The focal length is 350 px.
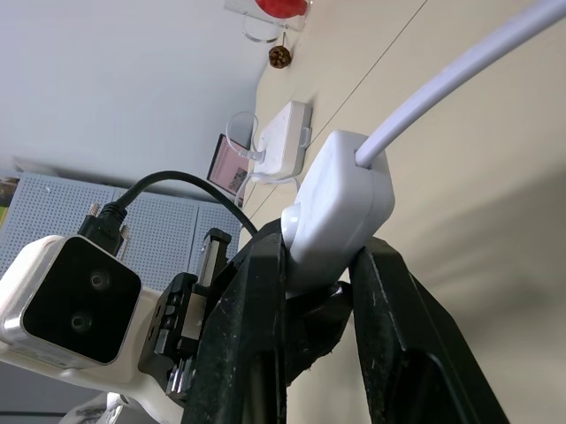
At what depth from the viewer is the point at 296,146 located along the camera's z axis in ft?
1.381

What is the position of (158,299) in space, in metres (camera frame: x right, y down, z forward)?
(-0.058, 0.043, 0.168)

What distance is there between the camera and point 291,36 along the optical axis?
59.6 cm

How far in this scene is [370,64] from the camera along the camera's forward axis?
0.976 ft

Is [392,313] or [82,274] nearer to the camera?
[392,313]

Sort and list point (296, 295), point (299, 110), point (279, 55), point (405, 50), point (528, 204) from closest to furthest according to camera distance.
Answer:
1. point (296, 295)
2. point (528, 204)
3. point (405, 50)
4. point (299, 110)
5. point (279, 55)

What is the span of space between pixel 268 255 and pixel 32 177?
1365 mm

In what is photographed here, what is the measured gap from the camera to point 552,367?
0.371ft

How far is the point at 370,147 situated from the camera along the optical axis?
0.227ft

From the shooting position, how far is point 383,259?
0.074m

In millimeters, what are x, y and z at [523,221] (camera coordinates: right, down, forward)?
(95, 4, 133)

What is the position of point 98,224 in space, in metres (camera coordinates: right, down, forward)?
(-0.089, 0.007, 0.172)

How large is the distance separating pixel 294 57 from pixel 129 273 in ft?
1.612

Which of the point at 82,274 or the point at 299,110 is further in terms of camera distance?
the point at 299,110

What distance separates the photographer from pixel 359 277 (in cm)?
7.7

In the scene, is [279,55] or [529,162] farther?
[279,55]

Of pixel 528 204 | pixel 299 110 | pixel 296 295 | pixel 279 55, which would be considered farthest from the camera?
pixel 279 55

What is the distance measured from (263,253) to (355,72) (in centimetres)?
29.4

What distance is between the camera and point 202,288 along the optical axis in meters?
0.158

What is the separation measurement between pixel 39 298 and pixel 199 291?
0.060m

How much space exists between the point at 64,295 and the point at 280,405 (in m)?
0.105

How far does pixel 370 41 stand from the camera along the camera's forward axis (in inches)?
12.03

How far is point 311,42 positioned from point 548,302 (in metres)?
0.447
